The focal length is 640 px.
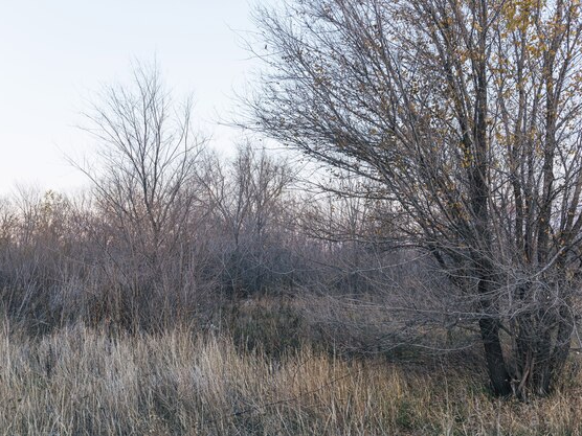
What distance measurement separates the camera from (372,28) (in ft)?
23.2

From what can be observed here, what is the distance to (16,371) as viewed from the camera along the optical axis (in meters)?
7.64

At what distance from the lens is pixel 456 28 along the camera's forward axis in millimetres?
7077

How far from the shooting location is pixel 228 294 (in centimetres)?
1505

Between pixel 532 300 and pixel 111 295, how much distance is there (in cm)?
686

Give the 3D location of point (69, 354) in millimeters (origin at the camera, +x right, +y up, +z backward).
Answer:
(-2772, -1717, -8027)

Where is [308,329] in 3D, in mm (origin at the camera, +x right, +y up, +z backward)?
(279, -1809, -10360)

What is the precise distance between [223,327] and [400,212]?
464cm

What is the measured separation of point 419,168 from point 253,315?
6988mm

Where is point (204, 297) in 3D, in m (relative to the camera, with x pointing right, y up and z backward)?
(-1.50, -1.38, -11.15)

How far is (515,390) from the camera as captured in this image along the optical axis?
7063 millimetres

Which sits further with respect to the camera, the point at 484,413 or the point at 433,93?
the point at 433,93

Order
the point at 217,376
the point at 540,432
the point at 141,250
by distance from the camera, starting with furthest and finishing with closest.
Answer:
the point at 141,250, the point at 217,376, the point at 540,432

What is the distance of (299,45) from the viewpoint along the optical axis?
7668 mm

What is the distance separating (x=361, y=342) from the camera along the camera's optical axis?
7.93 meters

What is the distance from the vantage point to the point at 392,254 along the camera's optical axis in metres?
7.96

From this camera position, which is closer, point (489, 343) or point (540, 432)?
point (540, 432)

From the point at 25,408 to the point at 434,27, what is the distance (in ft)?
19.2

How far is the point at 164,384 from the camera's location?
6834 millimetres

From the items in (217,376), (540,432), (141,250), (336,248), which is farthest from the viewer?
(141,250)

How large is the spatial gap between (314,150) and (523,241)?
2.62m

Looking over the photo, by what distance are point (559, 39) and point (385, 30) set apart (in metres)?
1.83

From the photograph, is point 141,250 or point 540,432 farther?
point 141,250
